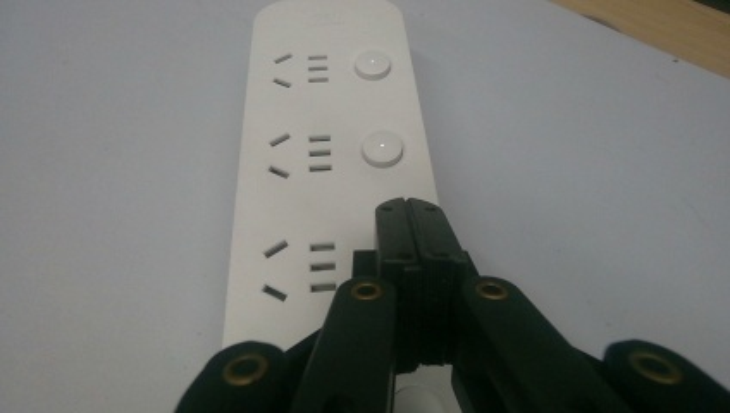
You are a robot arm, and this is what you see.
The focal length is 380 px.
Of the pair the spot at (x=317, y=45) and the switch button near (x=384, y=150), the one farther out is the spot at (x=317, y=45).
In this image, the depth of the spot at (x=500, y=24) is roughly 0.214 meters.
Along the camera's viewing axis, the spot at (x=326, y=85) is 0.147 meters out.
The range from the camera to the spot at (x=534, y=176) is 0.165 meters.
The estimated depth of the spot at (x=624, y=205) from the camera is 0.160 meters.
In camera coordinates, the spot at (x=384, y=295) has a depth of 0.064 meters.
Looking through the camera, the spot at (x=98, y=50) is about 0.199 meters away.
